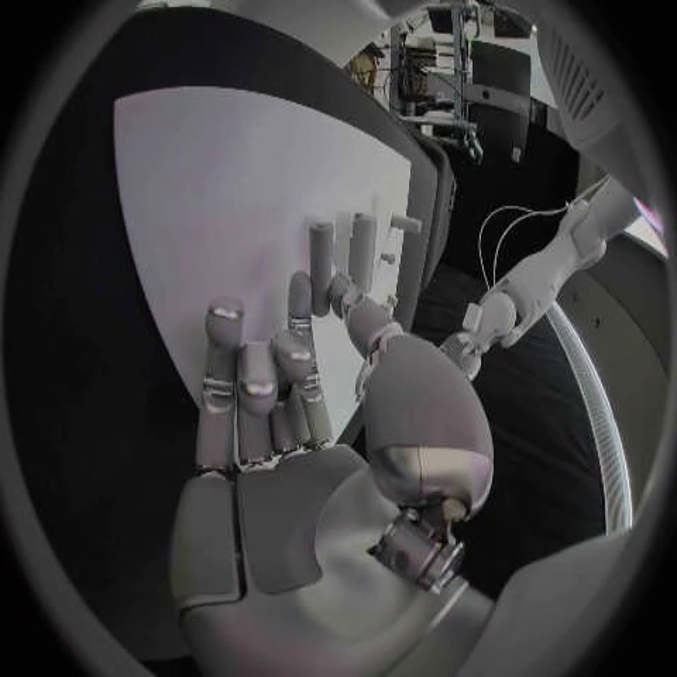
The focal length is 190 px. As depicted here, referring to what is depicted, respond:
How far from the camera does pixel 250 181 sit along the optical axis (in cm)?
8.5

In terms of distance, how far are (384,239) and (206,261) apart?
221mm

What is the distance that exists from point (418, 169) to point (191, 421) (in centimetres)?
47.3

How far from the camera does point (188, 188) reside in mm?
61

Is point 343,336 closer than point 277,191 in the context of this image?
No

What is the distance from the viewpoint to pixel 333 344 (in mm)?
222

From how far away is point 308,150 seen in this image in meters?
0.106

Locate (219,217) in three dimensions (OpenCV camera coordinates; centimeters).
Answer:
(-5.8, -4.9, 7.9)

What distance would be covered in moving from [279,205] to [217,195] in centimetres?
4.1

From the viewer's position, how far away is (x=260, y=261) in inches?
4.28

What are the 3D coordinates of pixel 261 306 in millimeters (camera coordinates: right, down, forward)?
(-48, -17, 121)

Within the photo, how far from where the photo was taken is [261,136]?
0.079 m

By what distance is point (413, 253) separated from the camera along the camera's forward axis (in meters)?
0.450

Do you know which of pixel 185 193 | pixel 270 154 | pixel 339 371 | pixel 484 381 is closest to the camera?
pixel 185 193

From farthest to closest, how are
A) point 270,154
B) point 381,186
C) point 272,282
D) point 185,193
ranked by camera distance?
1. point 381,186
2. point 272,282
3. point 270,154
4. point 185,193

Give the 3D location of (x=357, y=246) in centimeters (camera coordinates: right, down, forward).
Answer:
(2.1, -6.3, 15.5)

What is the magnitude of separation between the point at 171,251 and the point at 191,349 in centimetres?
4.3

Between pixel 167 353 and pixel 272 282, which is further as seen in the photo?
pixel 272 282

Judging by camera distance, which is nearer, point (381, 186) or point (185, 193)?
point (185, 193)

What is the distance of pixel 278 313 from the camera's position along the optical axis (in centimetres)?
13.6

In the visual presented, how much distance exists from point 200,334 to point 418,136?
1.072 m

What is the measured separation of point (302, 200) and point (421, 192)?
39.0cm

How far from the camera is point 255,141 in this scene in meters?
0.078
